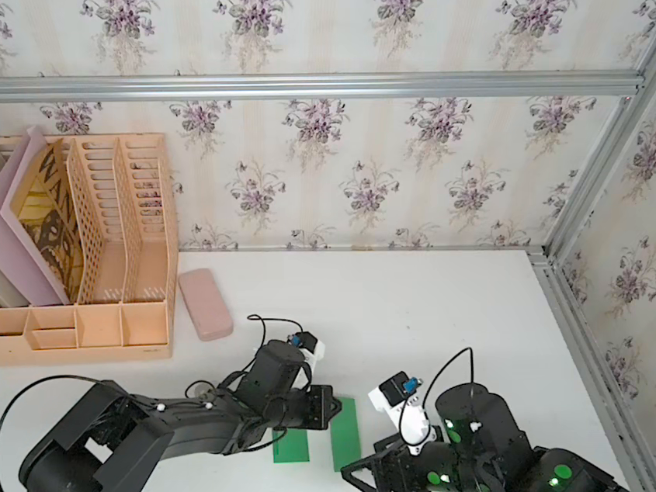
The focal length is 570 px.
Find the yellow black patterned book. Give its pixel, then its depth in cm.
(45, 206), 100.0 cm
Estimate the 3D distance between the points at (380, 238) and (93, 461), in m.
0.892
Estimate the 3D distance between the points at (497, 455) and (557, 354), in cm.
62.3
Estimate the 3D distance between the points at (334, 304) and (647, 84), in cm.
65.7
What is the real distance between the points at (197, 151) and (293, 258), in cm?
30.9
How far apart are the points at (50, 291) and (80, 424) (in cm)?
53.1
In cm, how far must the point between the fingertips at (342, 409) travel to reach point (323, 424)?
11.2
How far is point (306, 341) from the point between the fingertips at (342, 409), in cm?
13.8
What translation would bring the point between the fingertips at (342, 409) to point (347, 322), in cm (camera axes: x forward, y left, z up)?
17.5, -3.3, 13.6
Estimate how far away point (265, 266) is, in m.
1.218
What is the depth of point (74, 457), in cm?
52.0
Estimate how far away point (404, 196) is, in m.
1.178
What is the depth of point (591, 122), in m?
1.049
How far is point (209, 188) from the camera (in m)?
1.161
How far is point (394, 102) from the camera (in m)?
1.038
